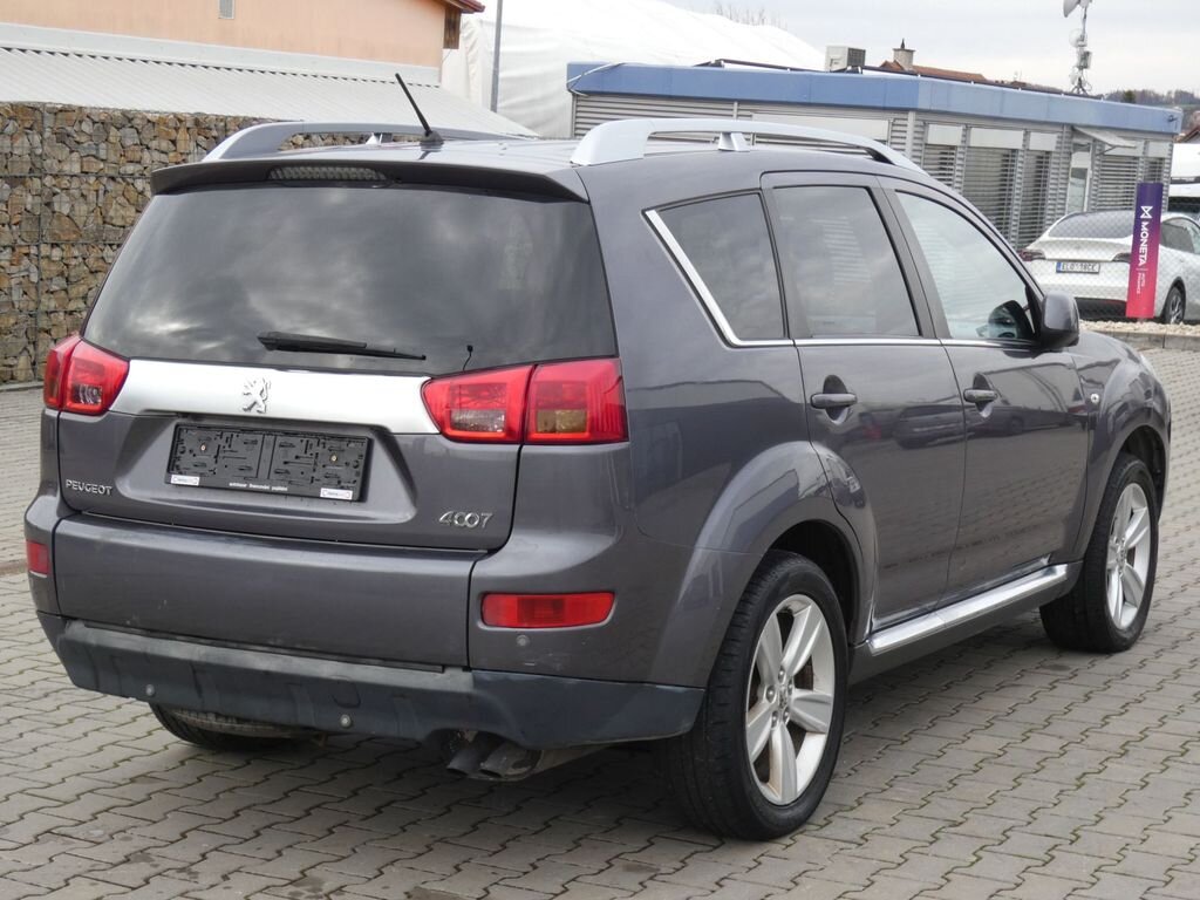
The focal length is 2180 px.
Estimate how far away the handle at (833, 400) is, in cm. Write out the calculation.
Edges: (810, 401), (856, 401)
True size ≈ 11.1 cm
Size in the image = 856 − 810 = 46 px
Depth = focal length × true size ÷ size in the image = 2180 × 11.1 ÷ 46 = 526.0 cm
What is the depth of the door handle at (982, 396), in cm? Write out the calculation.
Edges: (963, 396), (997, 398)
True size ≈ 9.3 cm
Size in the image = √((997 − 963)² + (398 − 396)²) = 34 px
Depth = focal length × true size ÷ size in the image = 2180 × 9.3 ÷ 34 = 596.3 cm
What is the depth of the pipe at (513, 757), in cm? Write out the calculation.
Edges: (457, 736), (594, 751)
True size ≈ 29.6 cm
Size in the image = √((594 − 457)² + (751 − 736)²) = 138 px
Depth = focal length × true size ÷ size in the image = 2180 × 29.6 ÷ 138 = 467.6 cm
